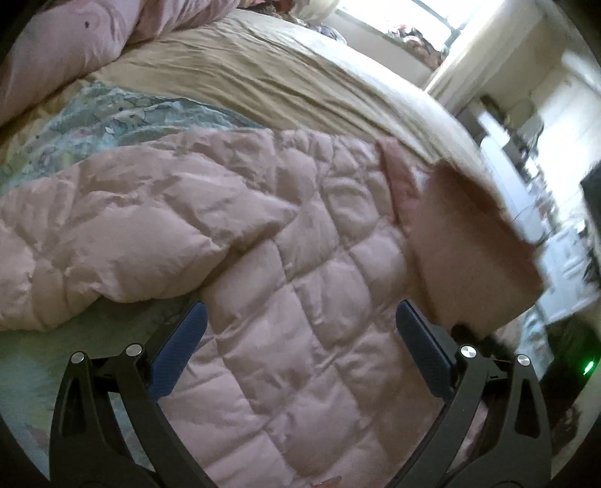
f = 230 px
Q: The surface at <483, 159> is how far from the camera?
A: The surface at <483, 159> sits 91.7 cm from the camera.
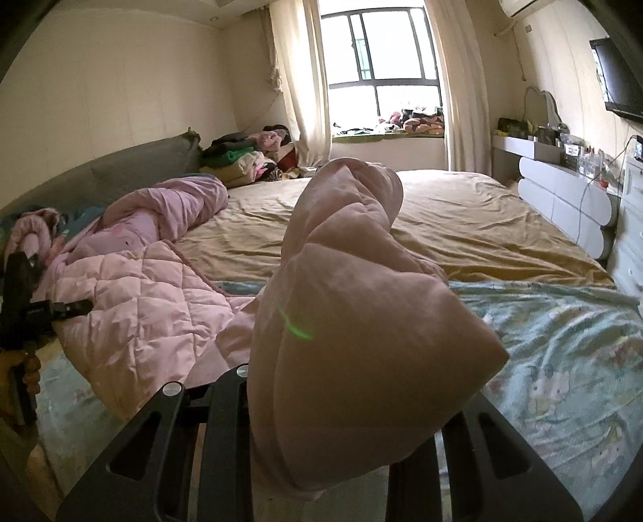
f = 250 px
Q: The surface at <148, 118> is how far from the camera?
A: The surface at <148, 118> sits 146.8 cm from the camera.
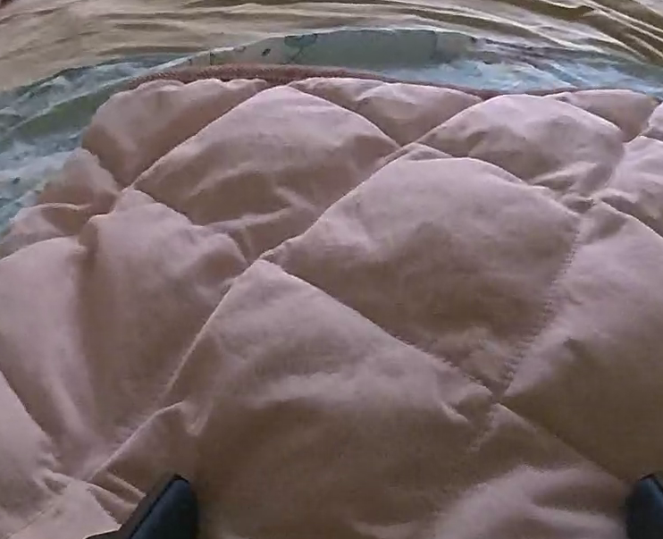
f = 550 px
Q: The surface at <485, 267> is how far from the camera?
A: The surface at <485, 267> sits 12.4 cm from the camera.
